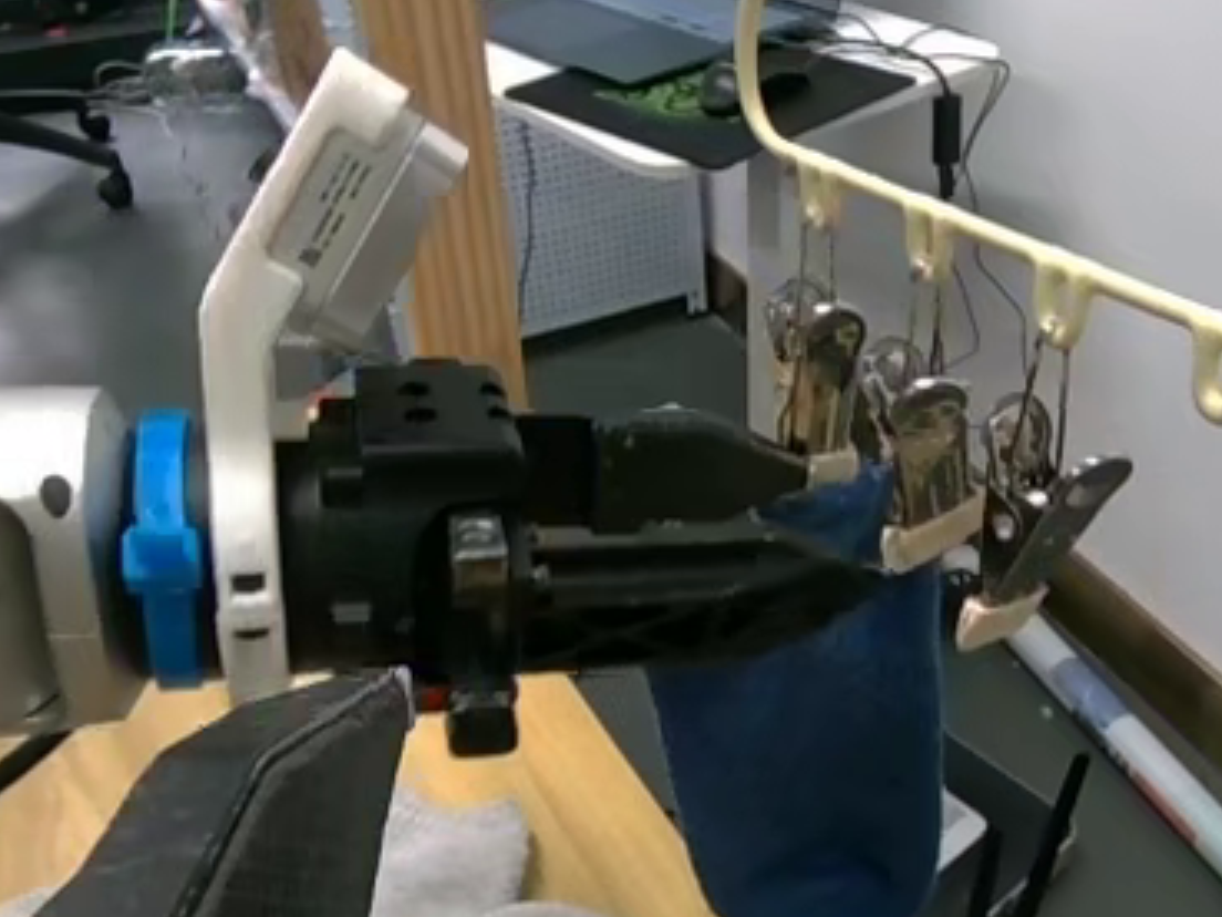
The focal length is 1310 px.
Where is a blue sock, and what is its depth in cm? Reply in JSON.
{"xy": [818, 835], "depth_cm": 37.6}
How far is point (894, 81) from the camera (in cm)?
106.1
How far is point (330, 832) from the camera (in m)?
0.086
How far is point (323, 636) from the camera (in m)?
0.227
